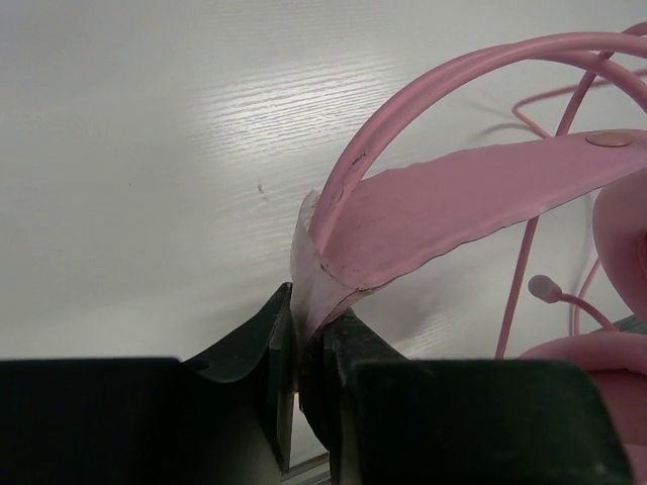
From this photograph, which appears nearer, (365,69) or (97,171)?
(97,171)

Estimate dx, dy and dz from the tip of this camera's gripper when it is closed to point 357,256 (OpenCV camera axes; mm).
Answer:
(15, -14, -36)

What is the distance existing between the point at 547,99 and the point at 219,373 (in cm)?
37.9

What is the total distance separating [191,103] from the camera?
10.32 inches

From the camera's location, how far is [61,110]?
0.791 feet

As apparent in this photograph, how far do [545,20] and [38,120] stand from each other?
40.0 centimetres

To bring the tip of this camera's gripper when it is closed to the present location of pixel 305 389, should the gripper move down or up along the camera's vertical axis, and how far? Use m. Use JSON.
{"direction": "down", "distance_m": 0.024}

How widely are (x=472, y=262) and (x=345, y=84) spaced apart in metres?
0.17

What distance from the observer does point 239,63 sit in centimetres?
27.1

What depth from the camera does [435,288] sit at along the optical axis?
312 millimetres

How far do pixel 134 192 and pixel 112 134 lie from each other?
39mm

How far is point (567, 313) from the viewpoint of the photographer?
0.35 meters

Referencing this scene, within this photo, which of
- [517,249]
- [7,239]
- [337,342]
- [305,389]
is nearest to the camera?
[337,342]

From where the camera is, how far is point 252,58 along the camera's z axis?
27.3cm

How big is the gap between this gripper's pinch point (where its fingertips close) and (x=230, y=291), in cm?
13.4

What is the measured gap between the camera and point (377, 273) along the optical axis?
0.11 m

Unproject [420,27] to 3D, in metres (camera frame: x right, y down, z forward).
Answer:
(0.074, -0.174, 0.309)

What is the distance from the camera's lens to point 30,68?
9.33 inches

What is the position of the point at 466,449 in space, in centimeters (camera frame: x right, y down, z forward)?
(1.1, 1.5, 3.0)

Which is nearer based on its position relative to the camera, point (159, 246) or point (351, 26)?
point (159, 246)

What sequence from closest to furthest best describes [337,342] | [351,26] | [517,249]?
[337,342] → [351,26] → [517,249]

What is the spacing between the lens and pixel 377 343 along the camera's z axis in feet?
0.29

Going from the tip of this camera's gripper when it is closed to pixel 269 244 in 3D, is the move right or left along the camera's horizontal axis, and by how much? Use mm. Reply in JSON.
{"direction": "left", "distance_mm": 34}

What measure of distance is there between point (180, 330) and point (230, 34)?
0.668 feet

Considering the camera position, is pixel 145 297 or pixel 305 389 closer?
pixel 305 389

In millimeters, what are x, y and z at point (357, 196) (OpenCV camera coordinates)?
(10, -17, 128)

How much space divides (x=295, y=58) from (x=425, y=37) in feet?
0.35
